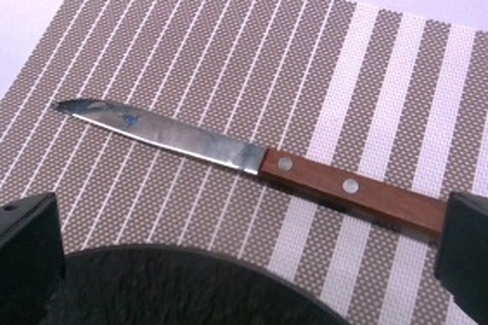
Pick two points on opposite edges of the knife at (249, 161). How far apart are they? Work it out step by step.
Physical size: about 1.3 cm
Edge pixels: (246, 172), (255, 144)
Size in pixels = sqrt((255 - 246)^2 + (172 - 144)^2) = 29 px
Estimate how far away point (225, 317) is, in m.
0.129
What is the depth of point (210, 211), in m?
0.160
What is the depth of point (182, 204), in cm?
16.2
